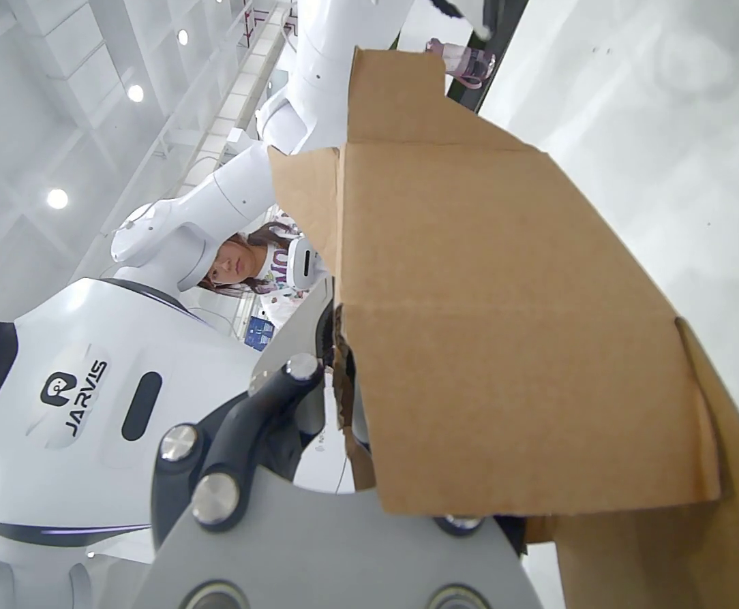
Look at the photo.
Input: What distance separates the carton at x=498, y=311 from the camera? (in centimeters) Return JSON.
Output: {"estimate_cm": 7.4}
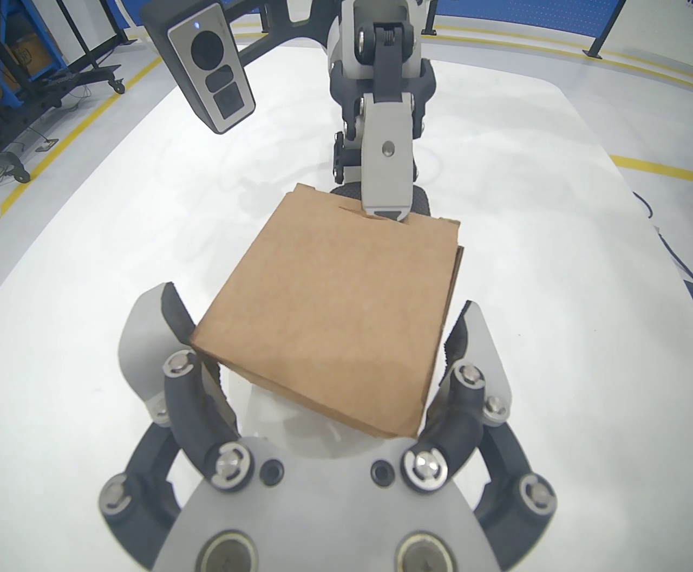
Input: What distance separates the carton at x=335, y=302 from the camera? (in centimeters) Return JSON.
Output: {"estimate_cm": 9.9}
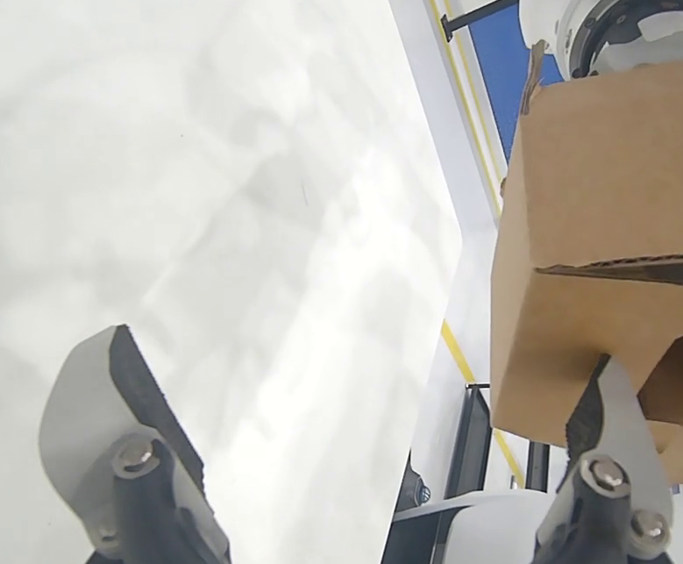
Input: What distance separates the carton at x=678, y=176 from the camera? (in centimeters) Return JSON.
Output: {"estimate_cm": 9.5}
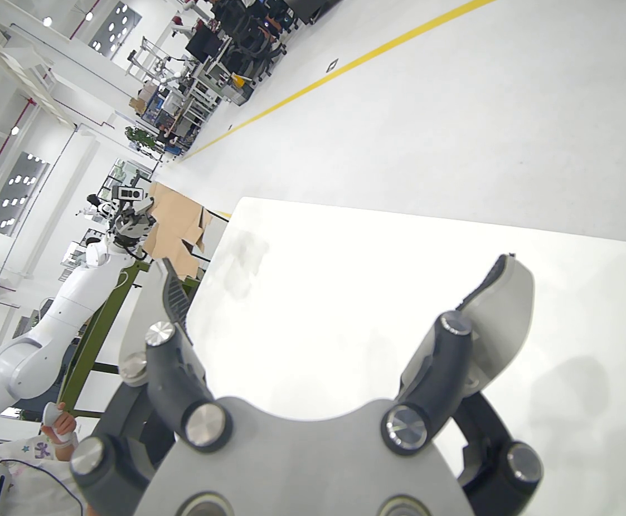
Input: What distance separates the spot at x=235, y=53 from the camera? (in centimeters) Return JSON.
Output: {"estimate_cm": 351.0}
